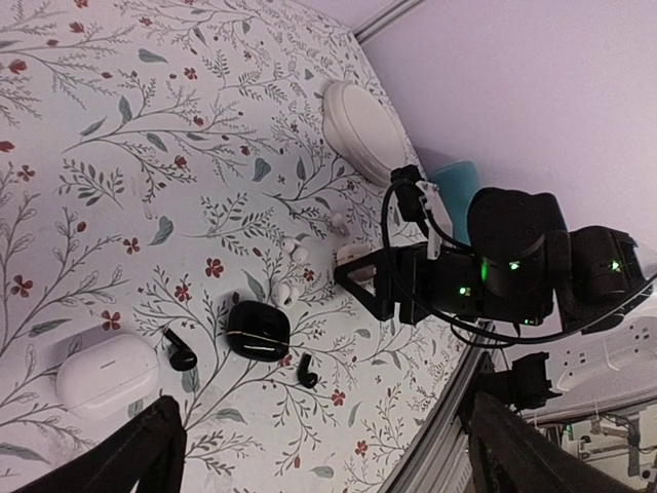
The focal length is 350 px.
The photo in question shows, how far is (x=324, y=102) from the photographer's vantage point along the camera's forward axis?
47.3 centimetres

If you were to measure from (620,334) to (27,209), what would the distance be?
0.655 m

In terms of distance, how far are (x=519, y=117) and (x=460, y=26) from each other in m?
0.236

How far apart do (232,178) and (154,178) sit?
0.256ft

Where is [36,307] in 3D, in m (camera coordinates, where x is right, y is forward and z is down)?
(-0.171, 0.156, 0.039)

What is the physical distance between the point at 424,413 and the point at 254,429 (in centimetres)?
26.5

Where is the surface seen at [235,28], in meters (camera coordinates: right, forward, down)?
(-0.117, 0.386, -0.276)

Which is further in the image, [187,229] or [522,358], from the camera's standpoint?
[522,358]

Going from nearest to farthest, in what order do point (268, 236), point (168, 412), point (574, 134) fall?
point (168, 412) → point (268, 236) → point (574, 134)

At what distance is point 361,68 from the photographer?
0.650 m

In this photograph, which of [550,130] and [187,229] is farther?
[550,130]

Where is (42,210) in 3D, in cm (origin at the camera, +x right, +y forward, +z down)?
(-18.2, 17.4, -2.1)

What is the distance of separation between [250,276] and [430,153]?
573 mm

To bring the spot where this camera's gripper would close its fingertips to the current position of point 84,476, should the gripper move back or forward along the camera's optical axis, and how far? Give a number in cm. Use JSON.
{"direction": "back", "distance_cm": 4.2}

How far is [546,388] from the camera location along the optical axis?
441 mm

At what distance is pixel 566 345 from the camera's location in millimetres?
443

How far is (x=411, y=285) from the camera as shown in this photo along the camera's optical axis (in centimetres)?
29.2

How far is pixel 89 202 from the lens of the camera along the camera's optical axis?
0.202 metres

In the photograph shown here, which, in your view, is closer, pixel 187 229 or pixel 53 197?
pixel 53 197

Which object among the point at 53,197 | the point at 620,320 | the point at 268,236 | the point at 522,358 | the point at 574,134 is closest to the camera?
the point at 53,197

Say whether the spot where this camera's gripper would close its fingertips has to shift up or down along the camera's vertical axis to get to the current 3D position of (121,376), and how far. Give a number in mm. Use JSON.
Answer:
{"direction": "down", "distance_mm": 23}

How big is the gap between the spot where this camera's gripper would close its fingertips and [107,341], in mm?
148

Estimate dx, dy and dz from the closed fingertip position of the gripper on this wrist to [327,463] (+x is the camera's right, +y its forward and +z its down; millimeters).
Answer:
(2, 179, 147)

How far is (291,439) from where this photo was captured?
10.08 inches

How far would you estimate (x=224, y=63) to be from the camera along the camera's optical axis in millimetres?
350

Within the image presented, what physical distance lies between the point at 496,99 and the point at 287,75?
1.455ft

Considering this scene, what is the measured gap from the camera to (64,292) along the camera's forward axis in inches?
6.78
